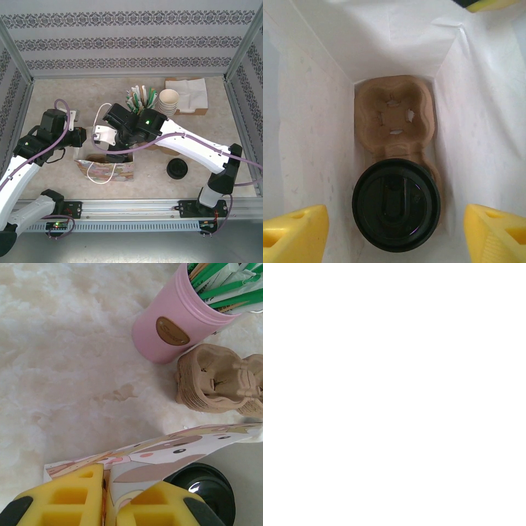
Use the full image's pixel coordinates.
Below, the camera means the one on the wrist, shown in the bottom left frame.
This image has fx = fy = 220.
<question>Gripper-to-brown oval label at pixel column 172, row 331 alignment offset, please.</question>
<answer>right 9.4 cm, then up 2.0 cm</answer>
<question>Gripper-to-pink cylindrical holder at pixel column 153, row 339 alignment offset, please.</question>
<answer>right 7.3 cm, then up 0.2 cm</answer>
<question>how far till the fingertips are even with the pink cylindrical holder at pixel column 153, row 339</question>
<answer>28.5 cm</answer>
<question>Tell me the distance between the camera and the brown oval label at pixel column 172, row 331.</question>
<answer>31.2 cm</answer>
